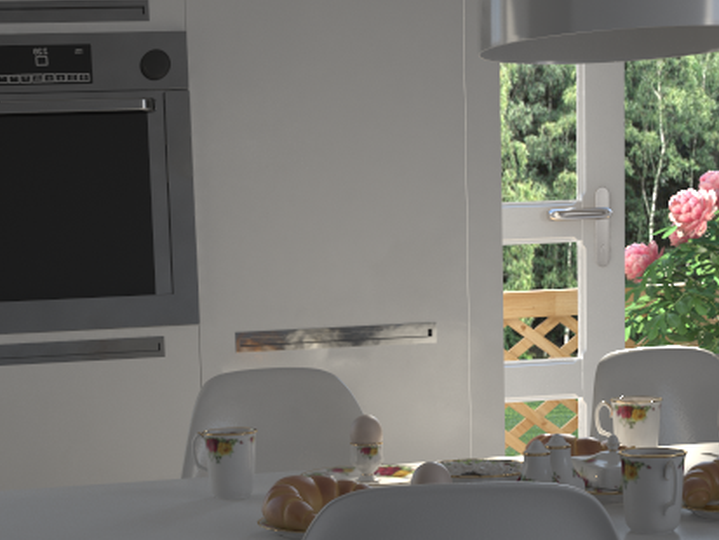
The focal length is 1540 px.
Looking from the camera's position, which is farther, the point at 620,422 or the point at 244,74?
the point at 244,74

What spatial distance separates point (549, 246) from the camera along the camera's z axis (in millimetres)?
13614

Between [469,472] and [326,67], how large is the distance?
161cm

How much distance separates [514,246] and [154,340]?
10458 mm

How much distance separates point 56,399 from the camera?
3.23 metres

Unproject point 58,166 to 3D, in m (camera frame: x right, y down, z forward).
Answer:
(-0.63, -0.22, 3.23)

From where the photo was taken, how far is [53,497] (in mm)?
2206

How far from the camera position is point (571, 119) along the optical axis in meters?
13.6

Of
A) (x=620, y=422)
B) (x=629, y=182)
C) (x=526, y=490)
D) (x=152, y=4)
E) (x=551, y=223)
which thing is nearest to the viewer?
(x=526, y=490)

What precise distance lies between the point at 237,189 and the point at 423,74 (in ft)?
1.57

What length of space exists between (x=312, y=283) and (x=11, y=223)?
658 mm

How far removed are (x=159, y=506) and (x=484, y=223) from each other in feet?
5.06

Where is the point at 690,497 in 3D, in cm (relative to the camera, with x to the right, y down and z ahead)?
(40, 28, 190)

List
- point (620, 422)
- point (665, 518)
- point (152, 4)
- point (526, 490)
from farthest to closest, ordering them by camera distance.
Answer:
point (152, 4) > point (620, 422) > point (665, 518) > point (526, 490)

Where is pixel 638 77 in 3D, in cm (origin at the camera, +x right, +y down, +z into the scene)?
(232, -158, 1355)

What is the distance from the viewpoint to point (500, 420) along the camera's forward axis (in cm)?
350

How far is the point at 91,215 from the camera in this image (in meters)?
3.25

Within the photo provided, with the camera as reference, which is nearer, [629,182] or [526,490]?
[526,490]

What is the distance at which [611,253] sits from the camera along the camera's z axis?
4461 mm

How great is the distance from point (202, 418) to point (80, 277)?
0.76 metres

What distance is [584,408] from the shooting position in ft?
14.6

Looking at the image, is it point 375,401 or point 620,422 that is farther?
point 375,401

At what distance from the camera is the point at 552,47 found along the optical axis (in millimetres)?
2271
